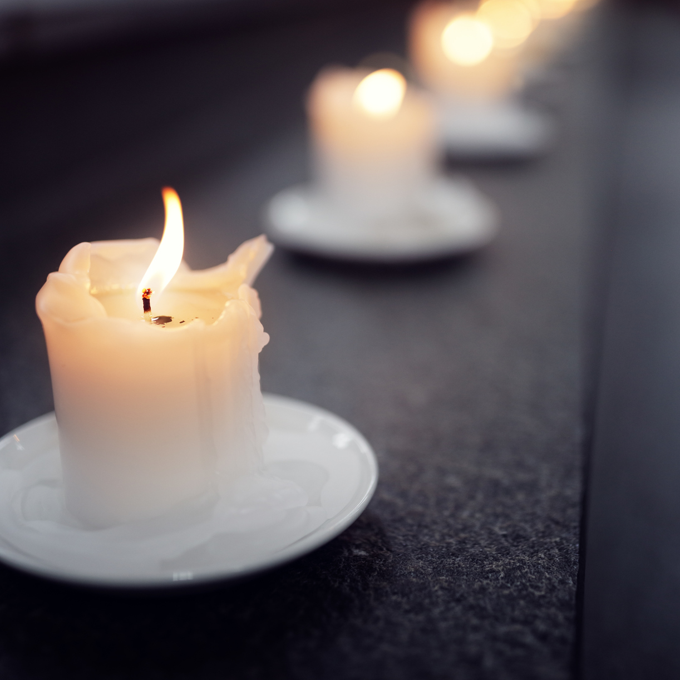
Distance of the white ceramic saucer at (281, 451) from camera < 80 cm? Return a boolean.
True

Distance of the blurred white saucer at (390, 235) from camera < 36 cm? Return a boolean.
False

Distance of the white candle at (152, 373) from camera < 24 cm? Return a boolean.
False

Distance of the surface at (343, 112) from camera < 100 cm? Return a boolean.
True

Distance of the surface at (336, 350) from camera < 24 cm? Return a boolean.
False

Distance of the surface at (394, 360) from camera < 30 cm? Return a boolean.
False

